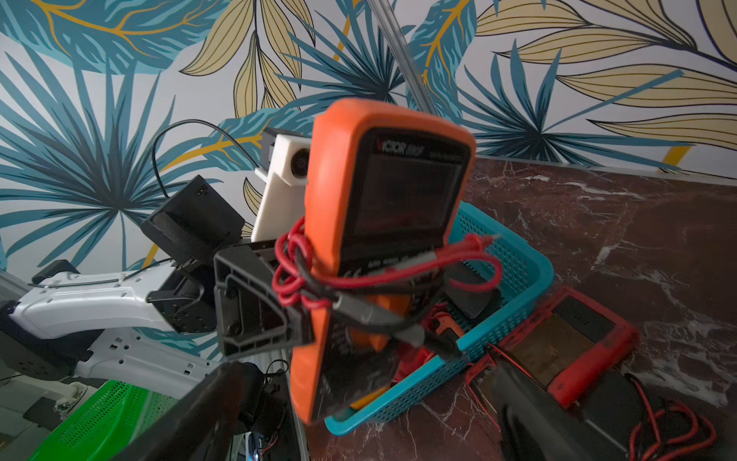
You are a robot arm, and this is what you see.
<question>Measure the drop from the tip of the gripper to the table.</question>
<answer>0.334 meters</answer>
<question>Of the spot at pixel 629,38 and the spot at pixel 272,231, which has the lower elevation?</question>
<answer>the spot at pixel 629,38</answer>
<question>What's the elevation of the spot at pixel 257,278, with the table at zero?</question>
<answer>0.359 meters</answer>
